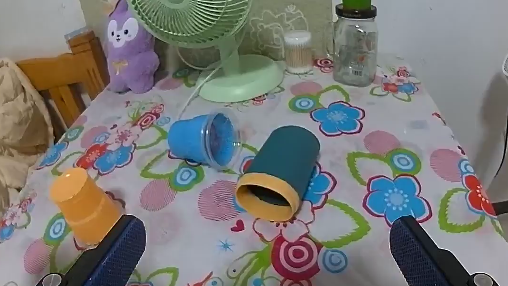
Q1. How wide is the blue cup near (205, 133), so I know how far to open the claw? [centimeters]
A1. Side to side, the width of the blue cup near (205, 133) is about 6.4 centimeters.

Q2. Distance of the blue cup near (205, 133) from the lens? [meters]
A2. Measured from the camera, the blue cup near (205, 133) is 0.347 meters away.

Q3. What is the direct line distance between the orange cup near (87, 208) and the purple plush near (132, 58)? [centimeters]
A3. From the orange cup near (87, 208) to the purple plush near (132, 58) it is 39.4 centimeters.

